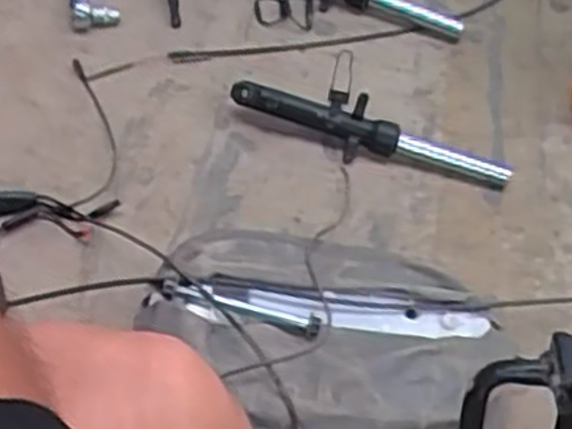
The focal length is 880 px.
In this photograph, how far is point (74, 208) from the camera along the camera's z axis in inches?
36.38

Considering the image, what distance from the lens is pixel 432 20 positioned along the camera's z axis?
107.9 centimetres

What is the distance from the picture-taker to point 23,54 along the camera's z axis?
42.53 inches

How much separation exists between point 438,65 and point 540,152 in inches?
6.43

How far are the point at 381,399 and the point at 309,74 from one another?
1.412ft

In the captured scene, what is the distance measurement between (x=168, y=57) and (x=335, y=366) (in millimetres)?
470

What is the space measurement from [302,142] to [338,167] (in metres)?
0.050

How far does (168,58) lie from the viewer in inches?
42.02

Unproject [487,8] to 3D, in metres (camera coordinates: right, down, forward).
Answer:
(0.264, -0.269, 1.131)

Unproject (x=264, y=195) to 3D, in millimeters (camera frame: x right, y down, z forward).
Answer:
(-24, -21, 955)

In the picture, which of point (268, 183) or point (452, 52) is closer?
point (268, 183)

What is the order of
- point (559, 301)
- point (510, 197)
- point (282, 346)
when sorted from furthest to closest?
point (510, 197) → point (559, 301) → point (282, 346)

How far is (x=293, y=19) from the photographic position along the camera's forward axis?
1099 mm

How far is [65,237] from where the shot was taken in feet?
3.044

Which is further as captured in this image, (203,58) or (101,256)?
(203,58)

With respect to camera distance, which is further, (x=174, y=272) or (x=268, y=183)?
(x=268, y=183)

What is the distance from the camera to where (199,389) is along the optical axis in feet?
1.188

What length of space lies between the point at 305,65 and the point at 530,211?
1.037 ft

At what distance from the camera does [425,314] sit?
0.841m

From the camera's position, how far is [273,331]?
2.594 feet

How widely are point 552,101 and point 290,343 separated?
1.660 feet

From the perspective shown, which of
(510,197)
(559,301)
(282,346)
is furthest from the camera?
(510,197)

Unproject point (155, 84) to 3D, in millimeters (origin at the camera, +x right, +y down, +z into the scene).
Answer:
(-154, -154, 1043)
